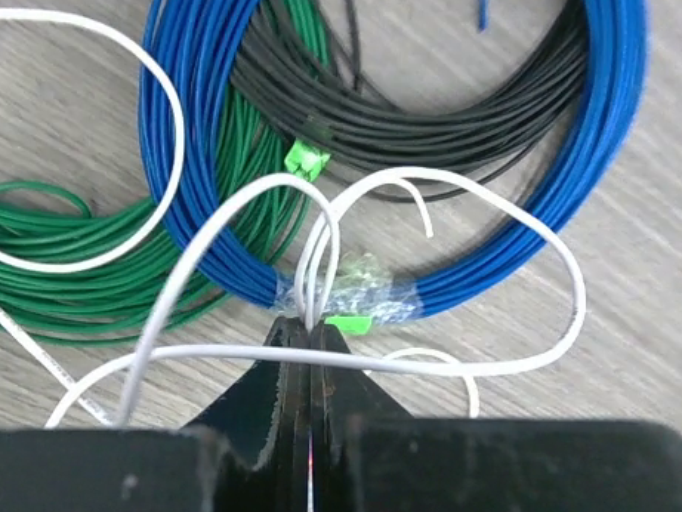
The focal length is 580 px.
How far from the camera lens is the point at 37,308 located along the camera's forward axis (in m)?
0.144

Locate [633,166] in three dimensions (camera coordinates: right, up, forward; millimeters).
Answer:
(102, 31, 205)

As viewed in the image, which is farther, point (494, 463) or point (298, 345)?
point (298, 345)

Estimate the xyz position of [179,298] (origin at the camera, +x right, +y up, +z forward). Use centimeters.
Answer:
(-4.5, -1.2, 16.1)

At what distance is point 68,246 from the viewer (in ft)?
0.480

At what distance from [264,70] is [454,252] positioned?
0.277 feet

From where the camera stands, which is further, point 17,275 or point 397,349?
point 397,349

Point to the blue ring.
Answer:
(593,132)

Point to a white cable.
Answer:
(9, 12)

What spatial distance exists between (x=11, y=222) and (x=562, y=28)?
0.167m

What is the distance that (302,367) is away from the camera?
10.9 cm

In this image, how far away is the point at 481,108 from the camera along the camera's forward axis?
0.174 meters

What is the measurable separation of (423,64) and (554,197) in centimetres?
6.0

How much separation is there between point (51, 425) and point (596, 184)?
18.2 cm

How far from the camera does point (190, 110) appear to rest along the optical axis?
14.1 cm

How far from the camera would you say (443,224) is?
188 millimetres

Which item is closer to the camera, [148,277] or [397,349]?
[148,277]

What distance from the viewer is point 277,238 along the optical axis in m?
0.171

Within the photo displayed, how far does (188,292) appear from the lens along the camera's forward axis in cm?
16.2
